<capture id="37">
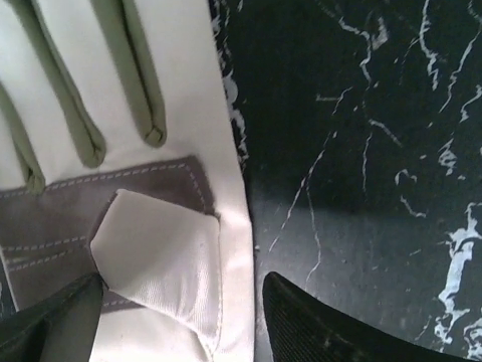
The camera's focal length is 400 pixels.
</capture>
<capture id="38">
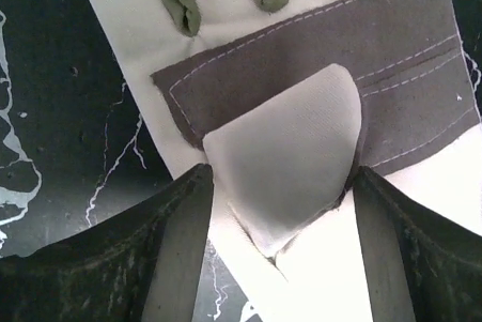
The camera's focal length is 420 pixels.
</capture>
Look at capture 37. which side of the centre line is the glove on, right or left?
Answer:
Left
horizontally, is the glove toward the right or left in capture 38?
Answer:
Right
